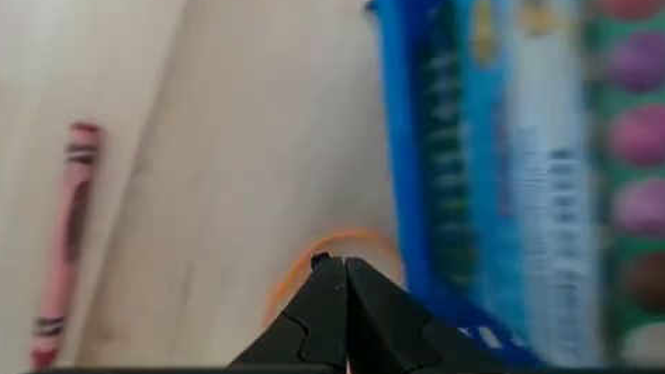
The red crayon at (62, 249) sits 150 millimetres from the camera.
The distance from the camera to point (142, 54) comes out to 151 millimetres.
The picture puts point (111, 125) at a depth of 151 millimetres.
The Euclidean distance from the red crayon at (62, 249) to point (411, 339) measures 134 millimetres.
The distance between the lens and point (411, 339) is 67 millimetres.
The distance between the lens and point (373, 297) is 82 millimetres.
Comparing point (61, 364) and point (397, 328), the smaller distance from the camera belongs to point (397, 328).
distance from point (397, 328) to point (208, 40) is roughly 118 millimetres
